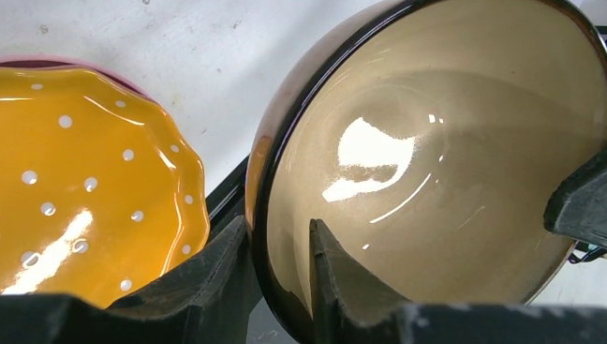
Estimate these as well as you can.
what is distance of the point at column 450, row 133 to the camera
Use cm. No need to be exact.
16 centimetres.

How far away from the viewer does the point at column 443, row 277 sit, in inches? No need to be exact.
7 inches.

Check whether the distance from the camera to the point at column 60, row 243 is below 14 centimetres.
Nope.

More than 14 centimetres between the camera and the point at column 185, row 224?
Yep.

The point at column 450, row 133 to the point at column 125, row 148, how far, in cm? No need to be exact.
21 centimetres.

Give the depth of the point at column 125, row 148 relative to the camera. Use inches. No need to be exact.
11 inches.

